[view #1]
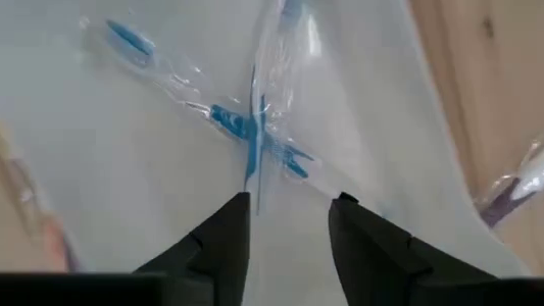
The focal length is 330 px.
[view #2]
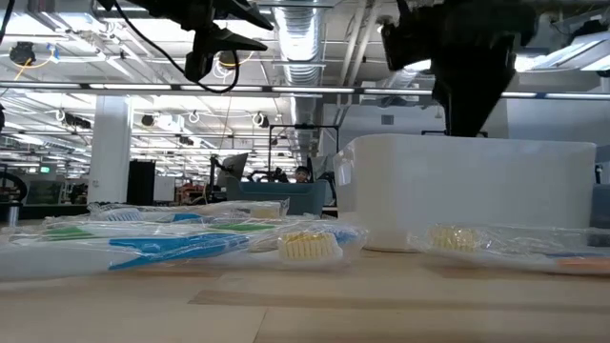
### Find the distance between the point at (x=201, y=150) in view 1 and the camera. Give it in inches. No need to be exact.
7

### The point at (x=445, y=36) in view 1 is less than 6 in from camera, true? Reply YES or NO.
NO.

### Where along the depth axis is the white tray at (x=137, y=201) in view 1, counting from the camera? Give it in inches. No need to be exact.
7

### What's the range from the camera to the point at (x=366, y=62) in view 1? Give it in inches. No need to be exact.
7

